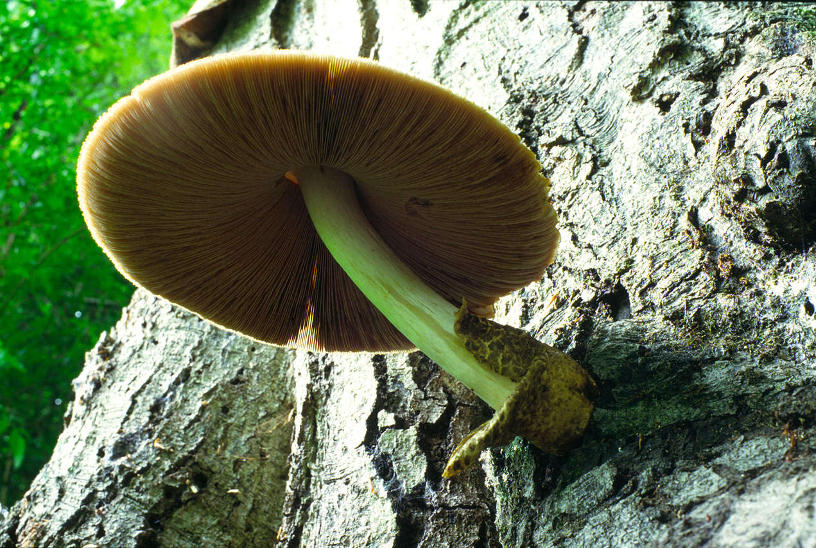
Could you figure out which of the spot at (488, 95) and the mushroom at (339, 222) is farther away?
the spot at (488, 95)
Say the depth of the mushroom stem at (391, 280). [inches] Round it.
approximately 9 in
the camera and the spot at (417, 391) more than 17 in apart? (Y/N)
N
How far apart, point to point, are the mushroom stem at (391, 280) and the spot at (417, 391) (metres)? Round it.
approximately 0.05 m
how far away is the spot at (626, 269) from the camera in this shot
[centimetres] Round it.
approximately 22 cm
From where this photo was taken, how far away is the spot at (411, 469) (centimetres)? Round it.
approximately 23 cm
